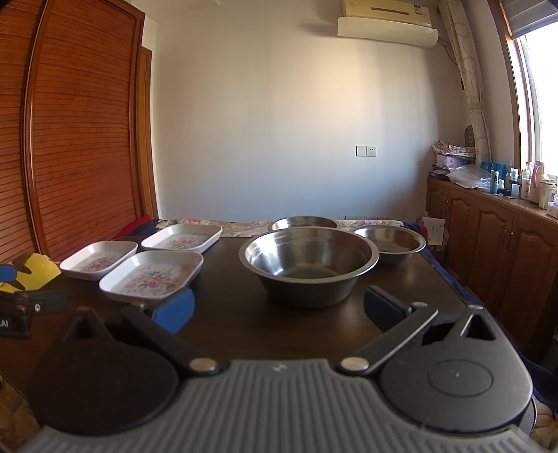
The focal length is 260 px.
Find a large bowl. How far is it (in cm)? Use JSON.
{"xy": [305, 266], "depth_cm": 37.5}
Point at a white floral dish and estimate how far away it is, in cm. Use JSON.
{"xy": [150, 276], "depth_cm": 37.2}
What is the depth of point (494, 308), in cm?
102.1
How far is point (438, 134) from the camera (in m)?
1.849
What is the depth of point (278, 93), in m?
1.942
